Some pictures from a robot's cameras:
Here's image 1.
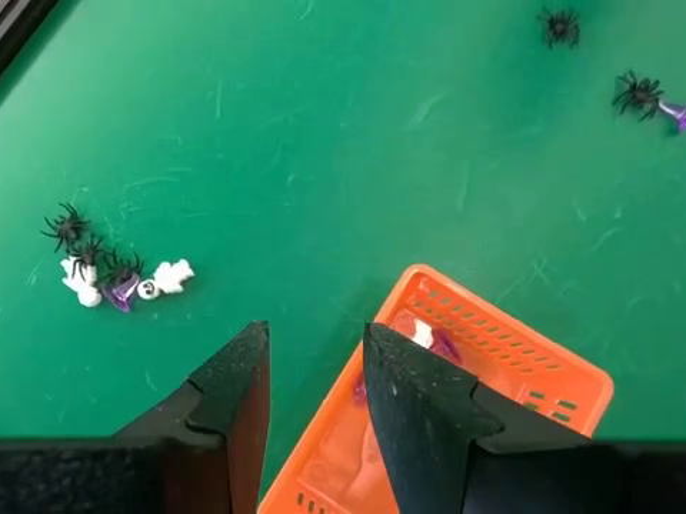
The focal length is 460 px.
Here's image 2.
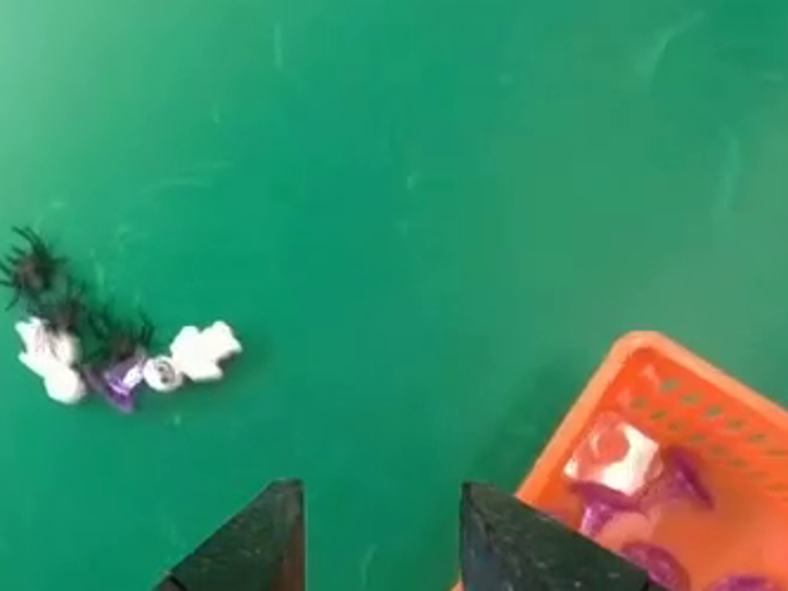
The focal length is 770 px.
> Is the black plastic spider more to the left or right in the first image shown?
right
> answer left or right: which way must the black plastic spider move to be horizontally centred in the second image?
right
